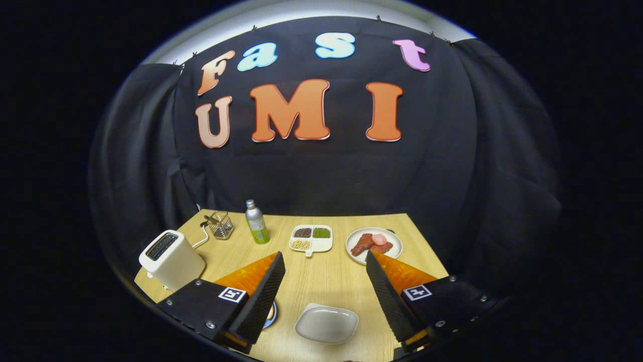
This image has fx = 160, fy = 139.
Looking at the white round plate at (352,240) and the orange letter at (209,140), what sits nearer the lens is the white round plate.
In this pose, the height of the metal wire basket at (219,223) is 5 inches.
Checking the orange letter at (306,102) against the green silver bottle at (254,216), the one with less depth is the green silver bottle.
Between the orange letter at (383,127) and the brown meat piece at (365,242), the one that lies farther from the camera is the orange letter.
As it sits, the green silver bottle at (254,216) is 7 inches tall.
